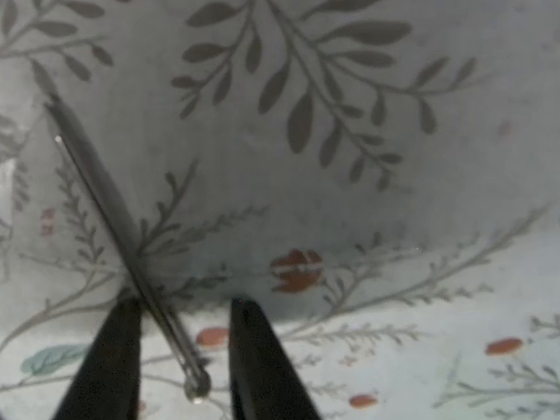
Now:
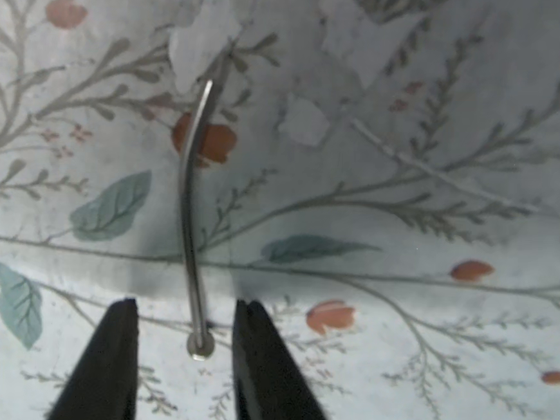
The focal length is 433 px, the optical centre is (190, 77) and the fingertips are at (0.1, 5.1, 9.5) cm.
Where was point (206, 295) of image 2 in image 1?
[0, 417]
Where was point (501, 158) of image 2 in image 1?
[166, 244]
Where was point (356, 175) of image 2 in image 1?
[54, 290]
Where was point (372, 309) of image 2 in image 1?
[153, 390]
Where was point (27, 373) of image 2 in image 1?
out of view
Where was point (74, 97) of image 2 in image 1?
out of view
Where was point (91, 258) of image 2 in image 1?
out of view
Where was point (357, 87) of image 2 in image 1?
[3, 226]
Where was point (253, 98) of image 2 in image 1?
out of view
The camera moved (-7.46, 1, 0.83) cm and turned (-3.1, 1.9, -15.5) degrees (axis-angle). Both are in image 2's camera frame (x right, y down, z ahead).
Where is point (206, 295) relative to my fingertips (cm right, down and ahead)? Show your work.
In image 1: (0, 417)
Lens distortion: small
Corrected for the turn = (0, 417) rotated by (3.1, -1.9, 15.5) degrees = (-90, 324)
Shift in x = -90 - 206 = -296 px
Pixels from centre = -90 - 190 = -280 px
Depth = (focal length * move right - pixels from centre * move ahead) / shift = (433 * (-7.46) - (-280) * 0.83) / (-296) = (-3230.18 - (-232.4)) / (-296) = -2997.78 / (-296) = 10.1 cm
Right of the camera ≈ 0.4 cm
Down from the camera ≈ 4.8 cm
From the fingertips = (right, down, depth) - fingertips = (0.4, 4.8, 10.1) - (0.1, 5.1, 9.5) = (0.3, -0.3, 0.6) cm
If I closed now, would that point be between the fingertips? maybe
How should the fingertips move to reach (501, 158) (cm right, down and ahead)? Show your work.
In image 1: (166, 244)
Lens distortion: small
Corrected for the turn = (166, 244) rotated by (3.1, -1.9, 15.5) degrees = (112, 204)
Shift in x = 112 - 501 = -389 px
Pixels from centre = 112 - 190 = -78 px
Depth = (focal length * move right - pixels from centre * move ahead) / shift = (433 * (-7.46) - (-78) * 0.83) / (-389) = (-3230.18 - (-64.74)) / (-389) = -3165.44 / (-389) = 8.1 cm
Right of the camera = (x - centre x) * depth / focal length = (501 - 190) * 8.1 / 433 = 5.8 cm
Down from the camera = (y - centre y) * depth / focal length = (158 - 77) * 8.1 / 433 = 1.5 cm
From the fingertips = (right, down, depth) - fingertips = (5.8, 1.5, 8.1) - (0.1, 5.1, 9.5) = (5.7, -3.6, -1.4) cm
If I closed now, would that point be between the fingertips? no
